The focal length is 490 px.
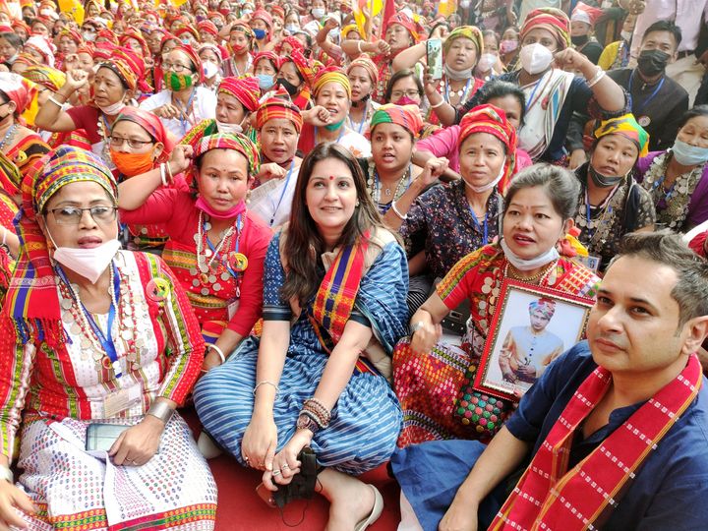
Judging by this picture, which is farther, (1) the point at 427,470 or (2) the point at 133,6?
(2) the point at 133,6

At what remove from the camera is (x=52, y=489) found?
1.74 meters

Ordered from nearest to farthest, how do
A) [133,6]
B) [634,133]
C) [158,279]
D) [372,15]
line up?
[158,279] < [634,133] < [372,15] < [133,6]

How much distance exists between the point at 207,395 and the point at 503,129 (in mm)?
2314

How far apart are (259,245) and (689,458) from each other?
7.22 ft

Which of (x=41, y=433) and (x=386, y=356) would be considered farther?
(x=386, y=356)

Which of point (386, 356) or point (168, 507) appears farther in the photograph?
point (386, 356)

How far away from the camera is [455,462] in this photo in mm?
2027

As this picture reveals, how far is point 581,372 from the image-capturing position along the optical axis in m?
1.67

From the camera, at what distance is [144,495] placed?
5.96 ft

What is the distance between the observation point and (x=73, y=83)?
4.47m

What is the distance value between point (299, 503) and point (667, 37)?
541 cm

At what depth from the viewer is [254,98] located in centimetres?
436

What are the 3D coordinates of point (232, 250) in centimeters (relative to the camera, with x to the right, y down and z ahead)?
(-69, -9, 279)

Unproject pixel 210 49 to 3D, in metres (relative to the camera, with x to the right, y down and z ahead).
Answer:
(-1.89, -2.86, 6.50)

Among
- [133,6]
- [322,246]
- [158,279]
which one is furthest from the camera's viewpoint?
[133,6]

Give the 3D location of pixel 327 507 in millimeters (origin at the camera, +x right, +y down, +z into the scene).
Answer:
(-117, 1088, 2205)

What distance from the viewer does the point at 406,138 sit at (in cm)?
352

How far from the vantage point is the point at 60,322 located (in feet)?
6.31

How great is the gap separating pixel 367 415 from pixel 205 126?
2.21m

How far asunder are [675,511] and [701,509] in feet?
0.20

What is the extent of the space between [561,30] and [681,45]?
225 cm

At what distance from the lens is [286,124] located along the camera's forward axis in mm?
3678
